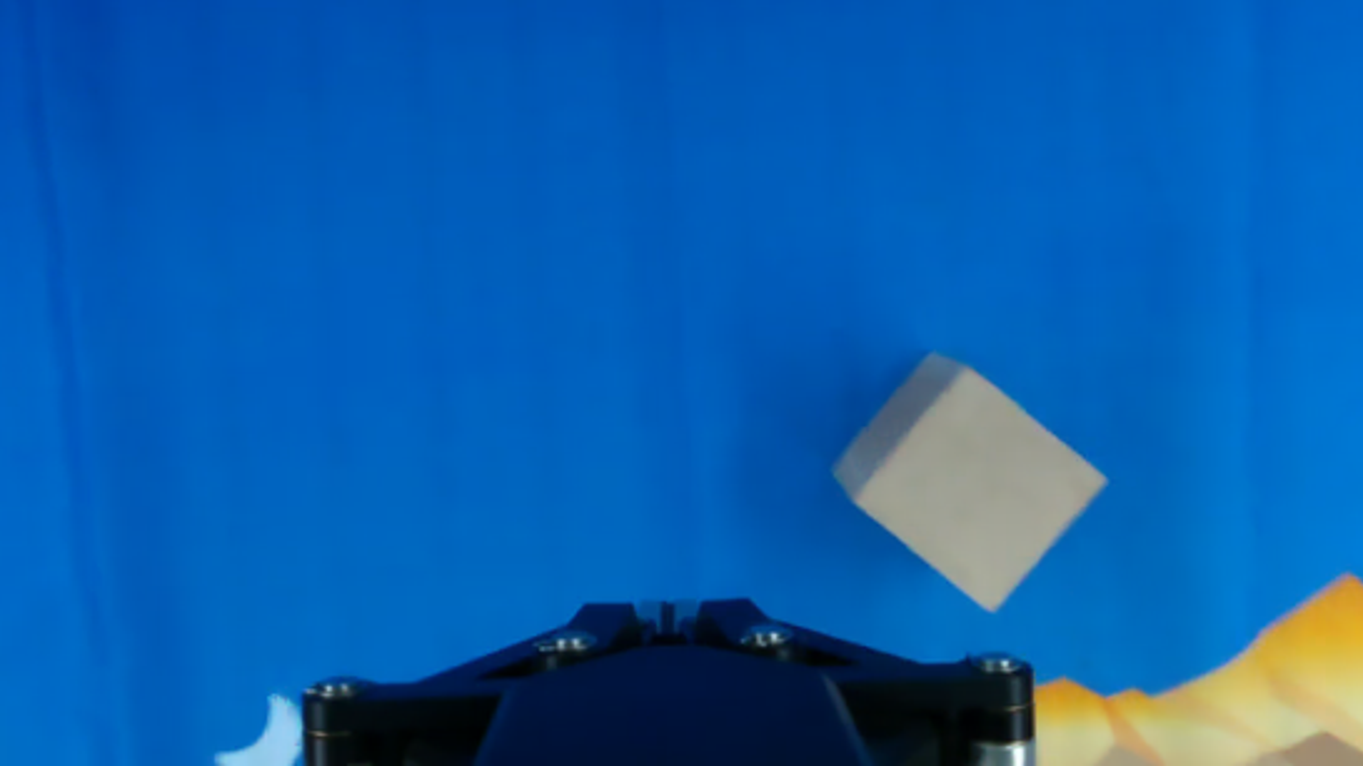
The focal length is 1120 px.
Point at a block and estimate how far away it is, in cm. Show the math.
Location: (962, 477)
Opposite edges: (882, 410), (1050, 548)
Apparent span = √((1050 - 882)² + (548 - 410)²) = 217 px
Real span ≈ 7.3 cm
Depth = focal length · real span / apparent span = 1120 · 7.3 / 217 = 37.7 cm
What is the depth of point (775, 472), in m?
0.43
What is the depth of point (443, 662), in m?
0.44
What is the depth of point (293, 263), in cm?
43.1
